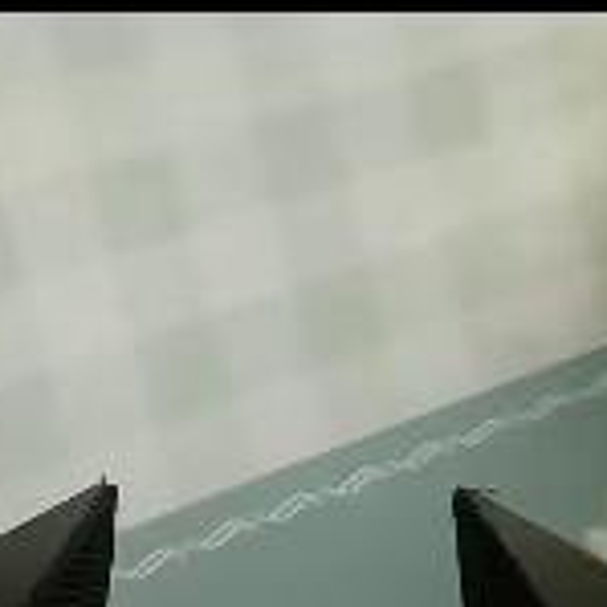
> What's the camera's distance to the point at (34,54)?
42.9 cm.
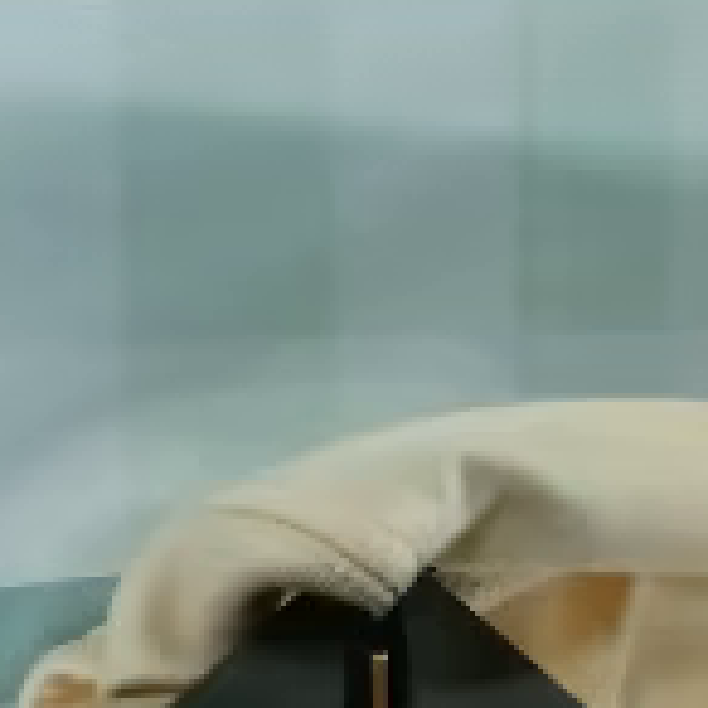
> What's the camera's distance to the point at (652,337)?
24.8 cm.
